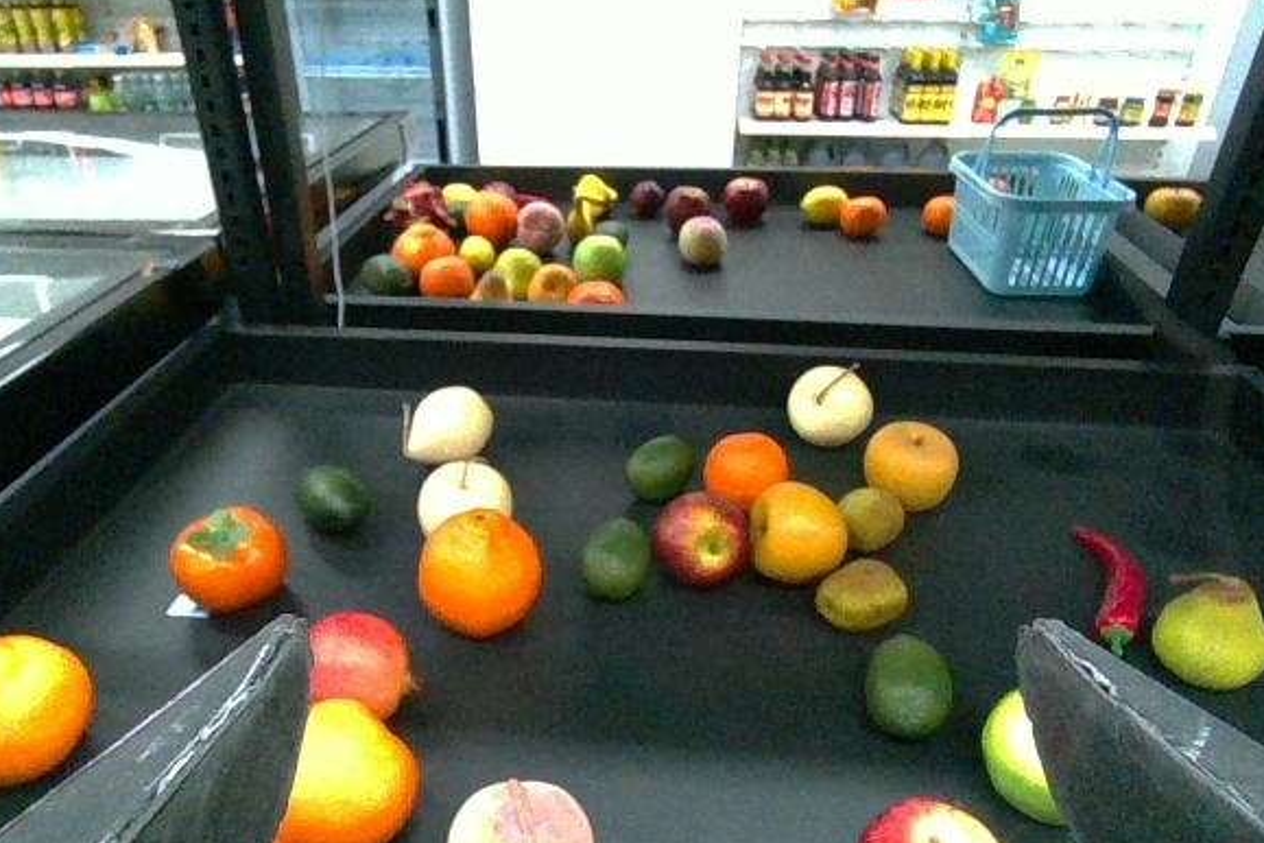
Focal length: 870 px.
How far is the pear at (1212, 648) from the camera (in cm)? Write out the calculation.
Physical span: about 9.2 cm
Opposite edges: (1212, 573), (1212, 691)
Span in the image = 691 - 573 = 118 px
Depth = focal length * physical span / span in the image = 870 * 9.2 / 118 = 67.8 cm
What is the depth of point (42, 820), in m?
0.07
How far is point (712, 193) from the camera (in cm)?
173.6
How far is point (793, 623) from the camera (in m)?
0.70
